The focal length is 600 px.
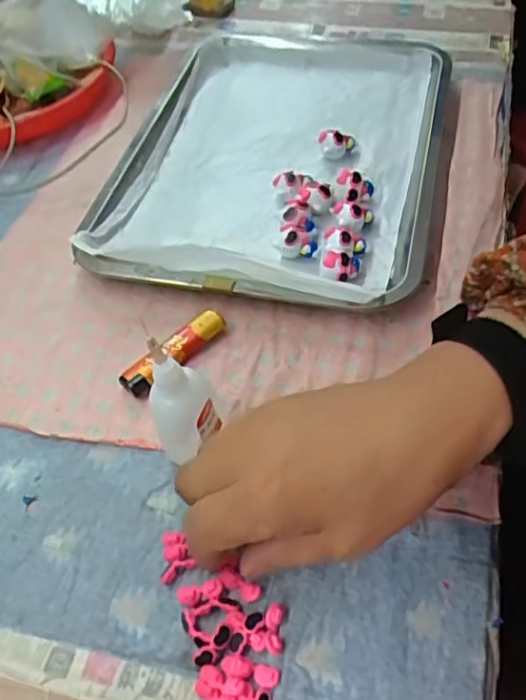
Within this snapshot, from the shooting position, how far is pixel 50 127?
568 millimetres

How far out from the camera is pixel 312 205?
0.467 metres

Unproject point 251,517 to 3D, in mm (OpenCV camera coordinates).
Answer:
(-5, 71, 250)

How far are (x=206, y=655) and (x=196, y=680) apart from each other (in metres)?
0.012

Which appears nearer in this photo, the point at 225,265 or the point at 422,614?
the point at 422,614

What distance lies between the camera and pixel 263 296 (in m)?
0.422

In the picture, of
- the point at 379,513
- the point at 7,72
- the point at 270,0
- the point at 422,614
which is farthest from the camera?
the point at 270,0

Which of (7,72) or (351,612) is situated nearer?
(351,612)

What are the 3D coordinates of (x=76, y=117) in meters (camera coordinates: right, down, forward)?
(-0.174, -0.216, 0.568)

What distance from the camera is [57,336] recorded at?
1.411 feet

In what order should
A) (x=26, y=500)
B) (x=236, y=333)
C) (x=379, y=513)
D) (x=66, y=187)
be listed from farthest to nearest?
(x=66, y=187) > (x=236, y=333) > (x=26, y=500) > (x=379, y=513)

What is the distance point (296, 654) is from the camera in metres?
0.288

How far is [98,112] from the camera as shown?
57.5cm

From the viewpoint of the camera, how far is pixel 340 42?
602 millimetres

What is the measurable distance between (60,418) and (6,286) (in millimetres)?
142

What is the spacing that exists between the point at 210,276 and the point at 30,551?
0.215 m

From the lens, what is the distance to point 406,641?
0.288m

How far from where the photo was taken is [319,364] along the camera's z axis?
1.317ft

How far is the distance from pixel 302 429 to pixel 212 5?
608 millimetres

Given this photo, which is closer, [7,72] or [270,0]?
[7,72]

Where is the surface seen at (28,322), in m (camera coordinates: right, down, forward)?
(-0.172, -0.020, 0.441)

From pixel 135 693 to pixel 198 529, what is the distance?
0.094 metres

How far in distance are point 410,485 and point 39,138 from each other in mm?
492
